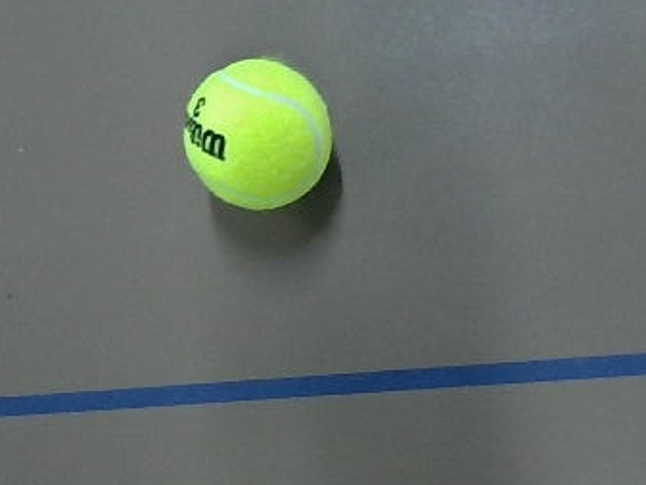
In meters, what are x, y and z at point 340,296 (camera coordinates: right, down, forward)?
(0.009, 0.026, 0.432)

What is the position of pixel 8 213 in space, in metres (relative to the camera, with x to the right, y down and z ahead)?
(-0.166, -0.015, 0.477)

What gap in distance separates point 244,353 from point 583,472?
17.1 centimetres

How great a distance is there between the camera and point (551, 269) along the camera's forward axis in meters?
0.412

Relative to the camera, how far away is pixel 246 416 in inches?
17.10

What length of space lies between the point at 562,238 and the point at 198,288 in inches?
7.12

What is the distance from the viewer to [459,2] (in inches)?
17.29

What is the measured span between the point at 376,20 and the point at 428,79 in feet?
0.135

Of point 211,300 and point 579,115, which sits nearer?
point 579,115

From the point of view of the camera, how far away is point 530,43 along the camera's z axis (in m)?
0.429

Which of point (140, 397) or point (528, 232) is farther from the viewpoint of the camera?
point (140, 397)

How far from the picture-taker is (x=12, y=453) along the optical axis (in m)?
0.458

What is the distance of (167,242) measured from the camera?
455 mm

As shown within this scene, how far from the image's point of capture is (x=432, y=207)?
1.405 ft

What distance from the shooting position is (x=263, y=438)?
431mm

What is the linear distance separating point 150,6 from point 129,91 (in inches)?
1.82

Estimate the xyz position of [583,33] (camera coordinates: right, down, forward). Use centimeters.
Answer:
(12.5, -10.1, 42.4)

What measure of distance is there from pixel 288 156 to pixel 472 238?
100mm

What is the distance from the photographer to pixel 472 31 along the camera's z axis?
0.436 metres

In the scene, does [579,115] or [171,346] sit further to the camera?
[171,346]

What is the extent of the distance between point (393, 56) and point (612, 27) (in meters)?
0.106
